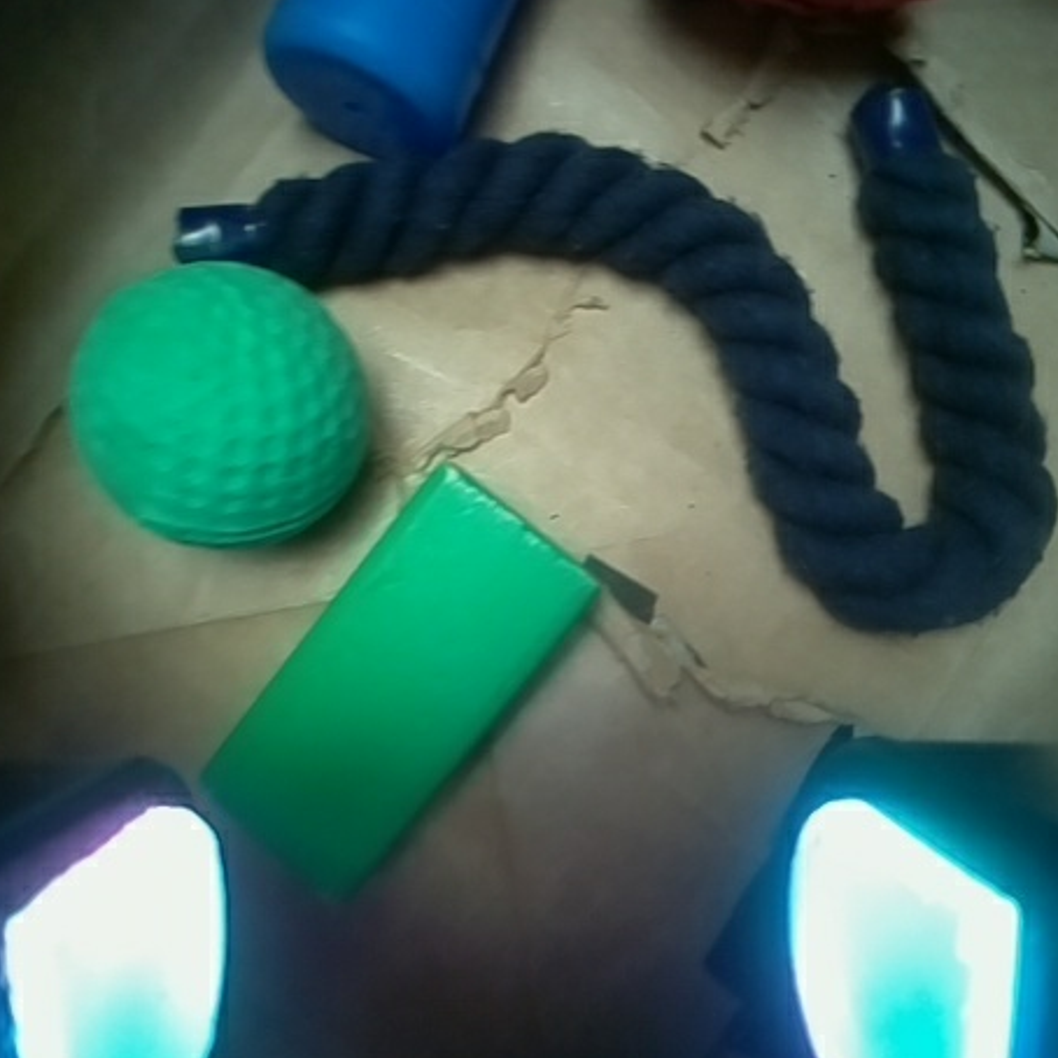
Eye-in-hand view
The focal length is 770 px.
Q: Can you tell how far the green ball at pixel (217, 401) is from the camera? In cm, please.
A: 9.5 cm
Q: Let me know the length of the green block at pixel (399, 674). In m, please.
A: 0.062 m
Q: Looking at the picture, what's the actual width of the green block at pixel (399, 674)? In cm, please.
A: 3.1 cm
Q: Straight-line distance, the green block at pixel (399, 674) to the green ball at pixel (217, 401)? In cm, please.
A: 4.5 cm
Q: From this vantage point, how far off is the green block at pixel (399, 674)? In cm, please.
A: 11.1 cm
